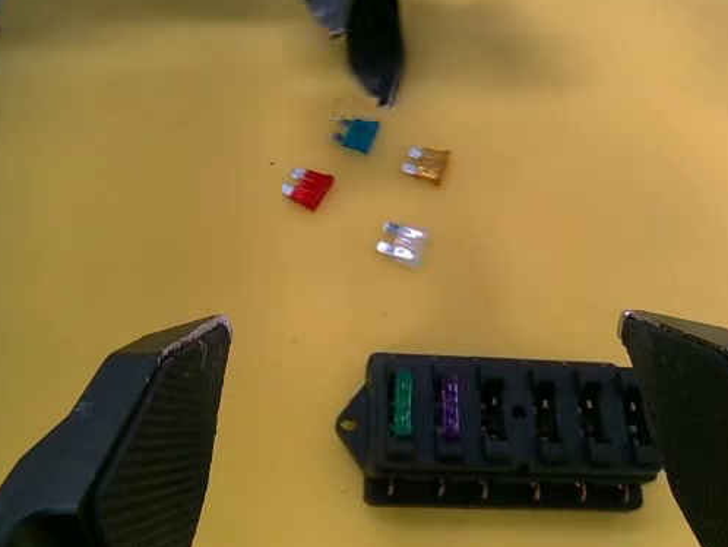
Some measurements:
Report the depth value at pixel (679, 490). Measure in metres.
around 0.086 metres
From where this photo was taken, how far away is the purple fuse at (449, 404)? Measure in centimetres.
around 18.2 centimetres
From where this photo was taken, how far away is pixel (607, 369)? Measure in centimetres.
around 18.9 centimetres
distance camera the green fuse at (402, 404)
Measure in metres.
around 0.182 metres
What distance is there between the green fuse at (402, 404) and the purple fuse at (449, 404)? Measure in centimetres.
around 1.5 centimetres
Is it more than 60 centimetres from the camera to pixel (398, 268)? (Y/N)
N
